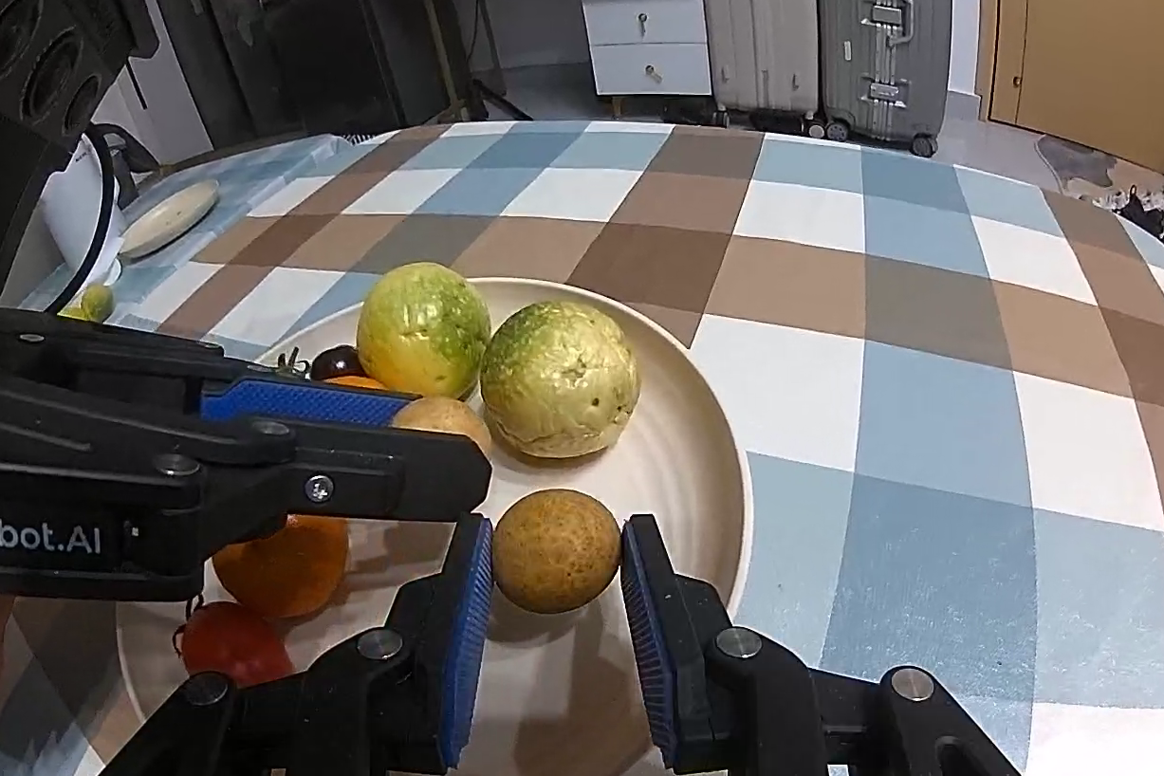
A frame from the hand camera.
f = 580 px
Question: Quick check: the green fruit at (562, 384) wider than 0.8 inches?
Answer: Yes

Question: Tell me the distance between the green fruit at (562, 384) and the beige plate at (562, 727).
Answer: 3.4 inches

